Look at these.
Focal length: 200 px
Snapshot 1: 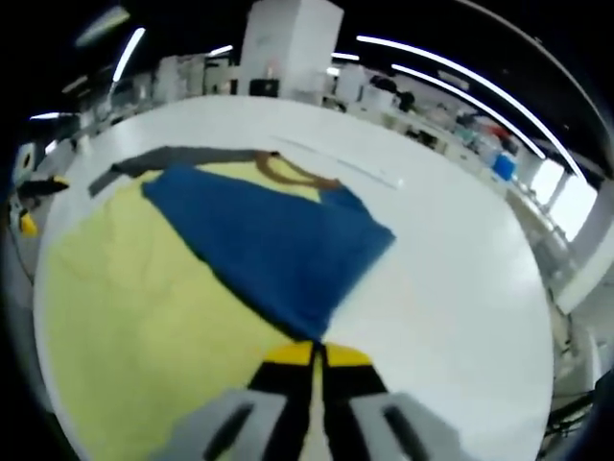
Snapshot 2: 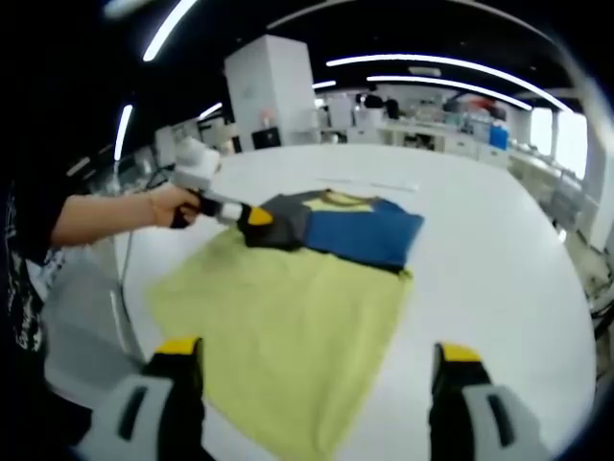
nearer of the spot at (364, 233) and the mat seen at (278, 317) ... the mat seen at (278, 317)
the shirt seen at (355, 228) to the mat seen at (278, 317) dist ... 18.6 centimeters
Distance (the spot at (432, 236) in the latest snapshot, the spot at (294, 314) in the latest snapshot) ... 24.2 centimeters
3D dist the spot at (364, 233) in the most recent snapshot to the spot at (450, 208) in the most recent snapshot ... 22.0 centimeters
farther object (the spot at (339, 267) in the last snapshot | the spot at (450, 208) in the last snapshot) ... the spot at (450, 208) in the last snapshot
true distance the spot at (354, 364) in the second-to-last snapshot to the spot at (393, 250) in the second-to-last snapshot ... 14.7 centimeters
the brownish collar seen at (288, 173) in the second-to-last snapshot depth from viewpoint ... 26.7 centimeters
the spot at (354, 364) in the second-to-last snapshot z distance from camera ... 8.2 centimeters
